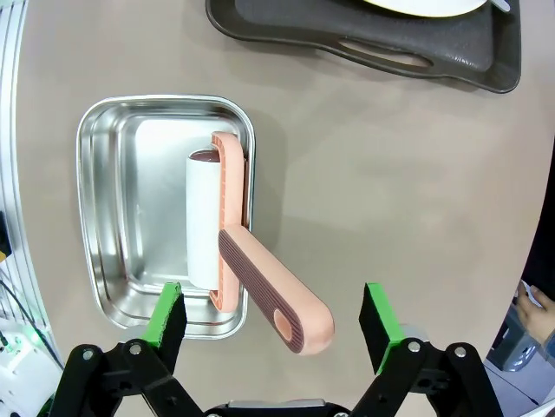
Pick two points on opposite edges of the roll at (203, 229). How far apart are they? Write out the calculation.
Real size: about 10.5 cm
Edges: (203, 149), (203, 288)
Size in pixels = 288 - 149 = 139 px
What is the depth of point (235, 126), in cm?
23.9
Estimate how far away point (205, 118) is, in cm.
24.0
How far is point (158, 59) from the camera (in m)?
0.22
